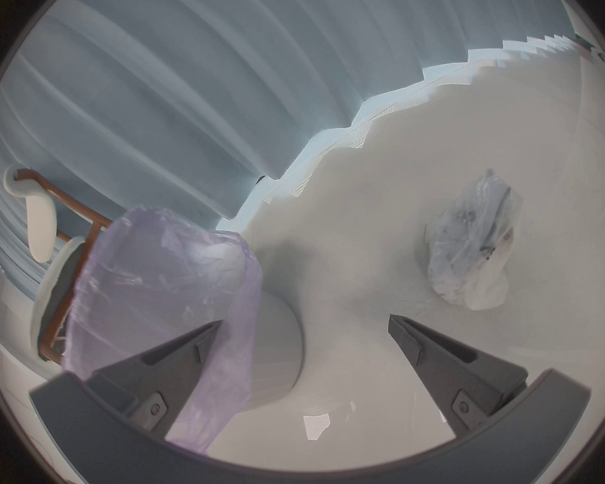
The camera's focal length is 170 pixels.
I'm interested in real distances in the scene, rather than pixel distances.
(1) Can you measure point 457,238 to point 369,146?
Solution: about 295 mm
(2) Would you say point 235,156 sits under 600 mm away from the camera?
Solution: yes
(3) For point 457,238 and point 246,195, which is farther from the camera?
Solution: point 246,195
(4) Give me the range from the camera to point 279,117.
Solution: about 377 mm
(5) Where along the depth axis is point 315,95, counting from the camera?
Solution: about 331 mm
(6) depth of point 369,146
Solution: about 338 mm
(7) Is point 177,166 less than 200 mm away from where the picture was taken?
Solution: no
